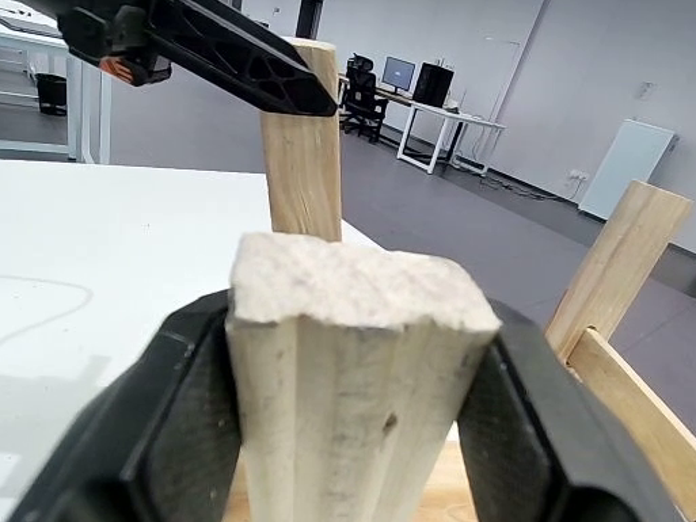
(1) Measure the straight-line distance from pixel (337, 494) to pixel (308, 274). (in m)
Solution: 0.052 meters
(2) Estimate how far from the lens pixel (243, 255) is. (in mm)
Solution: 77 millimeters
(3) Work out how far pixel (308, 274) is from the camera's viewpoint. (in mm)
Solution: 72 millimeters
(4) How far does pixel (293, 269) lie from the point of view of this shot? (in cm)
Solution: 7.3 centimeters
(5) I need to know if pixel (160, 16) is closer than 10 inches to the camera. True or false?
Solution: true
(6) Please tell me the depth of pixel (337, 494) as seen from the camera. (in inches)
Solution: 3.5 inches
